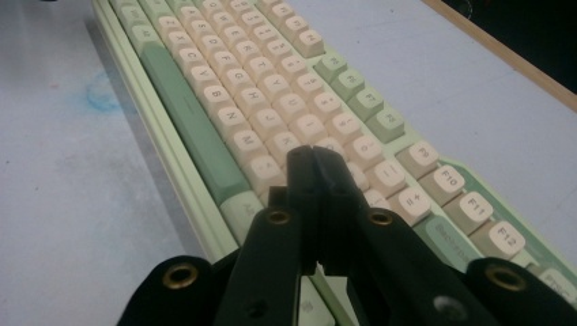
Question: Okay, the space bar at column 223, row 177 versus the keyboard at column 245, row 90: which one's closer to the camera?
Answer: The space bar, by the look of it.

